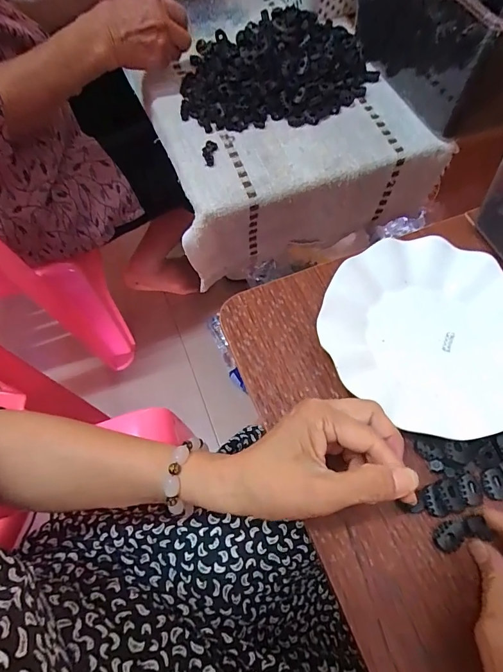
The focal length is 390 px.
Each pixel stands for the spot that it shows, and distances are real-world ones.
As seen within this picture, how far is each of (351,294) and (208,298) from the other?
2.030 feet

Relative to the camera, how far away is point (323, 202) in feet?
1.664

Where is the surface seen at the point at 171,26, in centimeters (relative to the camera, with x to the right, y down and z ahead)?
(-9.9, -38.2, 47.9)

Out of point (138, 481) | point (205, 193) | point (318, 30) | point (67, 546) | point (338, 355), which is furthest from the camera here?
point (318, 30)

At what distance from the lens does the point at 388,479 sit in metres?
0.233

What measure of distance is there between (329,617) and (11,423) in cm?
40.4

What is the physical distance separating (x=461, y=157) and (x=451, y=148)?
0.075 ft

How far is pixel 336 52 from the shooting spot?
52.6cm

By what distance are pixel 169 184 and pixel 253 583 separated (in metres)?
0.577

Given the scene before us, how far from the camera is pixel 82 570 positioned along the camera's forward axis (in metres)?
0.343

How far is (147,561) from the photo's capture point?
36.7 cm

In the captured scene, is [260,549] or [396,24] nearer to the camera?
[260,549]

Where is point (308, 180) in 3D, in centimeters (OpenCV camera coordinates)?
(7.0, -19.0, 47.1)

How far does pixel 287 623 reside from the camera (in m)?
0.411

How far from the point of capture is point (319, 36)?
0.507 metres

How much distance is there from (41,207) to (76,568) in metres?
0.446

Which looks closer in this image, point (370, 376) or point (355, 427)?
point (355, 427)

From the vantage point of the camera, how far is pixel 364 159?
1.576 feet

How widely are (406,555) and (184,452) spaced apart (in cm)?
17.7

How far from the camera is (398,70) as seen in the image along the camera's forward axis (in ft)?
1.746

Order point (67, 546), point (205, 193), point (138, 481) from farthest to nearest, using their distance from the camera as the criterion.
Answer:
point (205, 193)
point (67, 546)
point (138, 481)

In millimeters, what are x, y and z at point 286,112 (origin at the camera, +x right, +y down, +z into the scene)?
(46, -292, 507)
